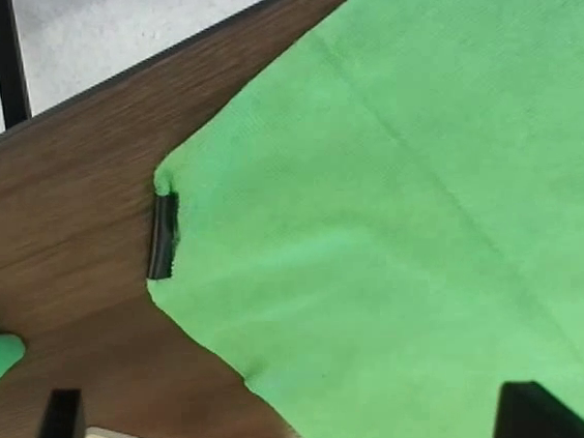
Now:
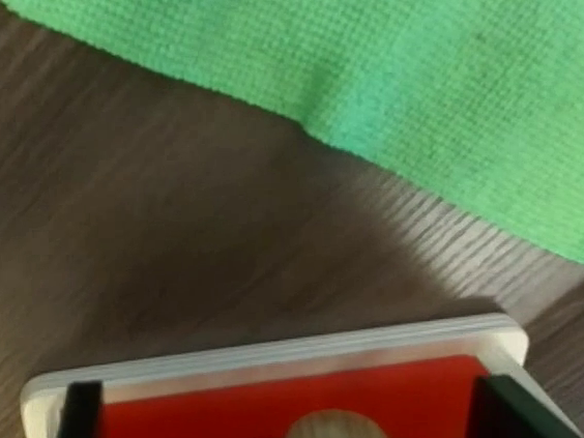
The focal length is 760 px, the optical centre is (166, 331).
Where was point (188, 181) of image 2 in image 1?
[192, 379]
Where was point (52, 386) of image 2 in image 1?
[97, 434]
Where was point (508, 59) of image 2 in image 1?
[331, 388]
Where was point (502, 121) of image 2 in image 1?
[323, 408]
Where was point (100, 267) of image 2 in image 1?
[142, 395]
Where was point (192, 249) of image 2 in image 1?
[182, 403]
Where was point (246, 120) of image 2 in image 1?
[224, 367]
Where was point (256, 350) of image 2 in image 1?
out of view
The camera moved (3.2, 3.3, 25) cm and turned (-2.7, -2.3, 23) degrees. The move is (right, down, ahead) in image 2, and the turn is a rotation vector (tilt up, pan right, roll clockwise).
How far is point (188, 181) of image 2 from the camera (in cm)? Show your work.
Same point in image 1: (192, 379)
Lens distortion: small
With the camera's turn undone = (192, 379) rotated by (2.7, 2.3, -23) degrees = (231, 324)
Parallax in y = 324 - 181 = 143 px
Pixels from centre = 324 - 331 = -7 px
Depth = (focal length * move down - pixels from centre * move ahead) / parallax = (760 * 3.3 - (-7) * 25) / 143 = (2508 - (-175)) / 143 = 2683 / 143 = 18.8 cm
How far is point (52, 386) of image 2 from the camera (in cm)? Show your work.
Same point in image 1: (97, 434)
Lens distortion: small
With the camera's turn undone = (97, 434) rotated by (2.7, 2.3, -23) degrees = (165, 411)
Parallax in x = 165 - 52 = 113 px
Pixels from centre = 165 - 166 = -1 px
Depth = (focal length * move right - pixels from centre * move ahead) / parallax = (760 * 3.2 - (-1) * 25) / 113 = (2432 - (-25)) / 113 = 2457 / 113 = 21.7 cm
